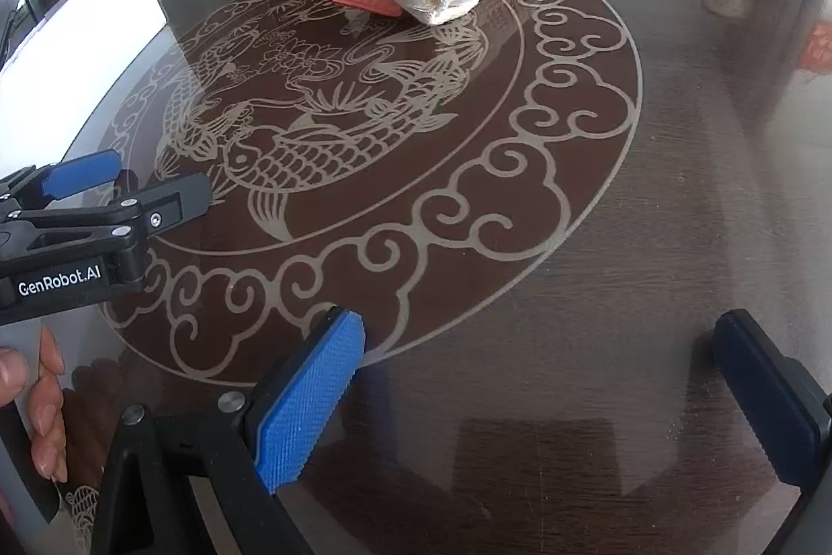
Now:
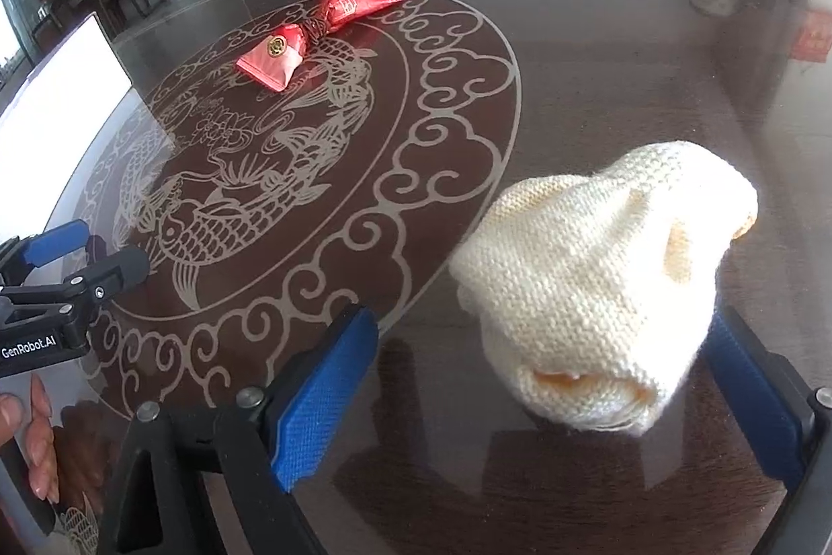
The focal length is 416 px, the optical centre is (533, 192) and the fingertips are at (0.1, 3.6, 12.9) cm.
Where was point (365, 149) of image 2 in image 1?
[490, 84]
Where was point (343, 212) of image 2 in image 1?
[478, 140]
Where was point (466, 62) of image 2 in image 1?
[577, 20]
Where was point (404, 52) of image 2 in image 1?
[508, 4]
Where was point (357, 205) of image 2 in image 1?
[494, 135]
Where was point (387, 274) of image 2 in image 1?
[542, 202]
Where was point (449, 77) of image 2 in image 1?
[563, 31]
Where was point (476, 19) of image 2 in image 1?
out of view
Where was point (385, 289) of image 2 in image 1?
[542, 215]
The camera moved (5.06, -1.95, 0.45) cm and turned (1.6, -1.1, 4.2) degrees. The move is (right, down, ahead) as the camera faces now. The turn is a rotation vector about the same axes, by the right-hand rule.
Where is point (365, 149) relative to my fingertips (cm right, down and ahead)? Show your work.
Match in image 1: (490, 84)
Lens distortion: too large to triangulate
Depth: about 15.7 cm
Right of the camera: about -6.8 cm
Down from the camera: about -1.8 cm
Offset = (right, down, depth) - fingertips = (-6.8, -1.8, 15.7) - (0.1, 3.6, 12.9) = (-6.9, -5.4, 2.8) cm
Between the fingers? no
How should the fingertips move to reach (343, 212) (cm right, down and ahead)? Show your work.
Match in image 1: (478, 140)
Lens distortion: too large to triangulate
Depth: about 13.7 cm
Right of the camera: about -6.8 cm
Down from the camera: about 0.7 cm
Offset = (right, down, depth) - fingertips = (-6.8, 0.7, 13.7) - (0.1, 3.6, 12.9) = (-6.9, -2.9, 0.8) cm
Between the fingers? no
